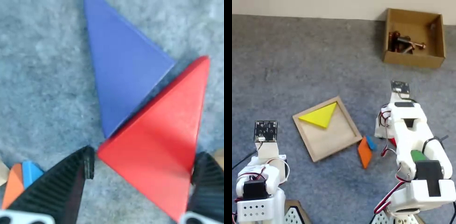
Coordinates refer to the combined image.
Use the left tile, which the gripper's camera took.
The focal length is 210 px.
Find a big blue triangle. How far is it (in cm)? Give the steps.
Pixel: (121, 79)
Opposite edges: (94, 69), (171, 57)
Size in pixels = sqrt((171 - 94)**2 + (69 - 57)**2) = 78 px
True size ~ 3.2 cm
Depth = focal length * true size / size in pixels = 210 * 3.2 / 78 = 8.6 cm
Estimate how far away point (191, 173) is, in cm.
10.3
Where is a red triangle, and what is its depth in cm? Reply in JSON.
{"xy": [158, 140], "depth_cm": 9.8}
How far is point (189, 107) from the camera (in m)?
0.09
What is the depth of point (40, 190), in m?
0.09
